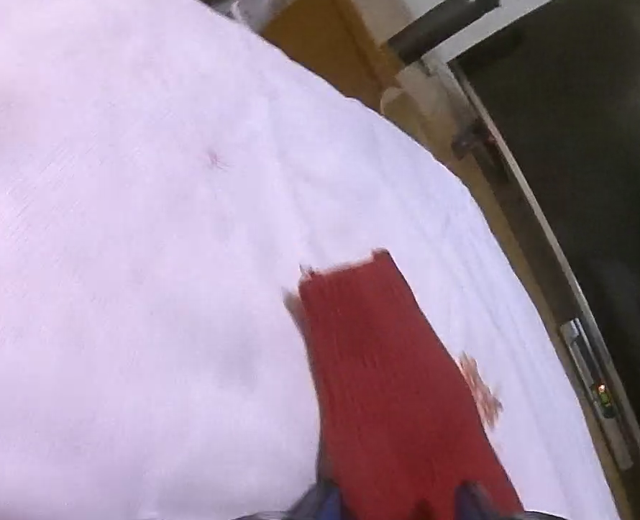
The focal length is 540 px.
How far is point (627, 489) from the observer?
71.6 centimetres

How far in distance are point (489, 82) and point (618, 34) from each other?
24.5cm

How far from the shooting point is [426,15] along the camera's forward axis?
85.5cm

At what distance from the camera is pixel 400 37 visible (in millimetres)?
875

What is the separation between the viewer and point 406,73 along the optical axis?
34.01 inches

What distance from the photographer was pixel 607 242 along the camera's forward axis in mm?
758

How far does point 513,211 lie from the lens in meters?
0.88

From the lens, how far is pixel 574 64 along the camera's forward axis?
31.12 inches

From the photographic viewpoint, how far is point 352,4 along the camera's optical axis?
0.85 meters

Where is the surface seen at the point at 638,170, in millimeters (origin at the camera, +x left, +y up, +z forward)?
(-486, 161, 730)

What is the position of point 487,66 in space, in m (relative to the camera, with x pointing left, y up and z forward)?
(-0.279, 0.352, 0.880)

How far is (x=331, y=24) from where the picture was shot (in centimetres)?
90.7

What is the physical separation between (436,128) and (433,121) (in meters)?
0.01

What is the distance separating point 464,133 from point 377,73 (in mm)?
201

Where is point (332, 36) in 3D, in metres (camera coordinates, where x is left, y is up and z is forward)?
(-0.011, 0.401, 0.904)
